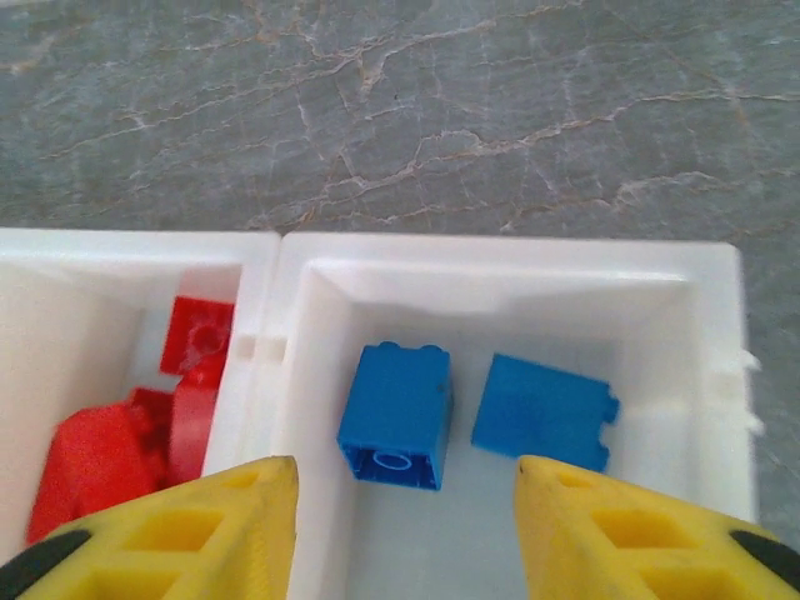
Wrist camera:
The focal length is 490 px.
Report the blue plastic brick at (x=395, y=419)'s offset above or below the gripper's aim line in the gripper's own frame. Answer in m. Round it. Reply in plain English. The gripper should go 0.04 meters down.
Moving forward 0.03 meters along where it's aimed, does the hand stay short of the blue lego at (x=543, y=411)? Yes.
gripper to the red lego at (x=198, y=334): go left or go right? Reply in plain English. That's left.
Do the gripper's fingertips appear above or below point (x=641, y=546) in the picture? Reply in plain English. In the picture, the gripper's fingertips are above point (x=641, y=546).
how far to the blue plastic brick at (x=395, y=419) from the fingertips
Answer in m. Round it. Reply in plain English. I'd put it at 0.07 meters.
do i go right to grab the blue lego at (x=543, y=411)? Yes.
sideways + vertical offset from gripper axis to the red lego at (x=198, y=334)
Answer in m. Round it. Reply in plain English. To line the gripper up with the red lego at (x=198, y=334) in its own frame, it should move 0.08 meters left and 0.03 meters down.
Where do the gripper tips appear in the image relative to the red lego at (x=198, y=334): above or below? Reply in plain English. In the image, the gripper tips are below the red lego at (x=198, y=334).
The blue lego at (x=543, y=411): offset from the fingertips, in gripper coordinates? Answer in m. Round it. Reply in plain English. Go 0.04 meters right, 0.03 meters down and 0.06 meters forward.
